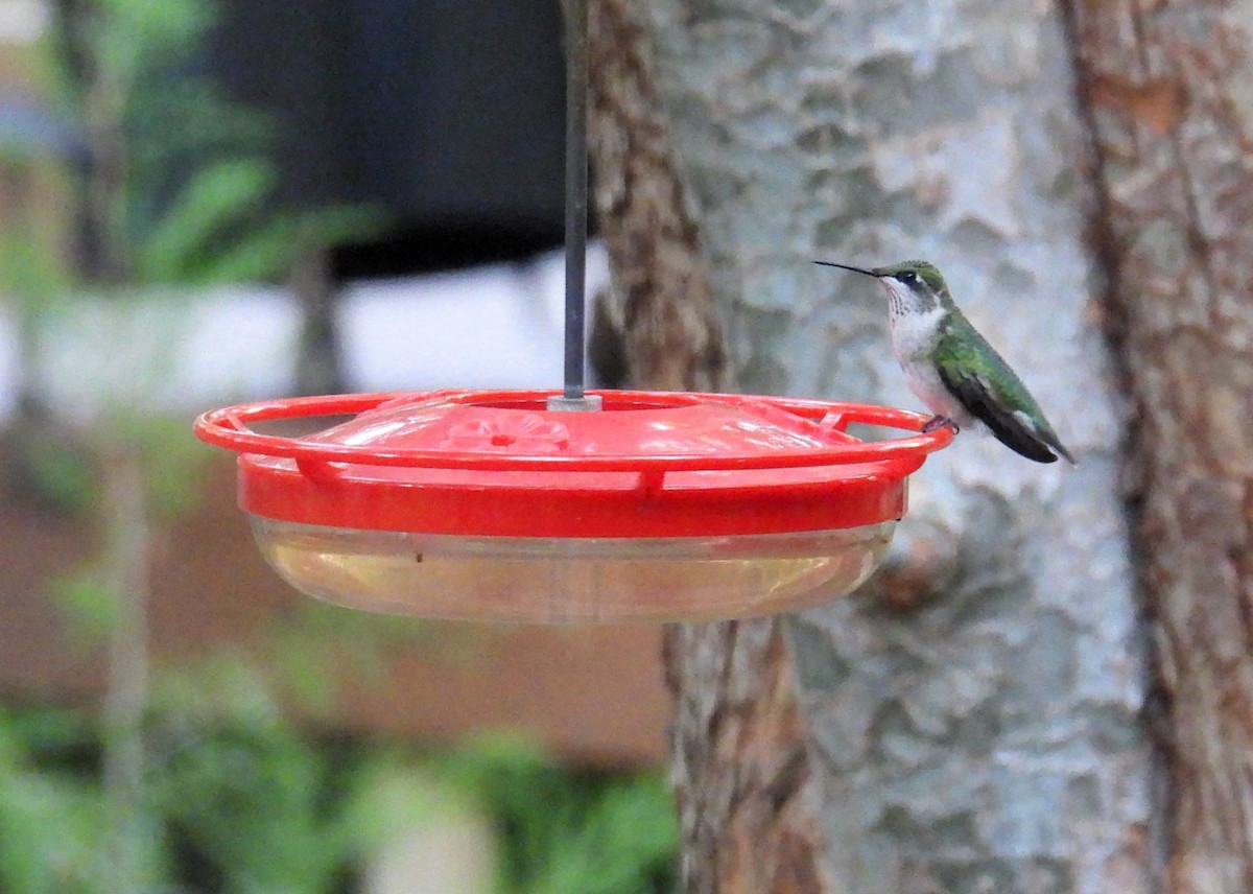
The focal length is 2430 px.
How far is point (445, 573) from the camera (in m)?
0.592
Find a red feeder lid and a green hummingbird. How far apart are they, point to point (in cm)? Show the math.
Red feeder lid: at (571, 467), depth ~ 55.9 cm
Green hummingbird: at (958, 363), depth ~ 77.8 cm
Gap in the image plane ~ 12.3 cm
Depth gap = 77.8 - 55.9 = 21.9 cm
Straight-line distance = sqrt(gap in the image plane**2 + depth gap**2) = sqrt(12.3**2 + 21.9**2) = 25.1 cm
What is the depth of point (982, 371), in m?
0.771
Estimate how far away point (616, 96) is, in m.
0.882
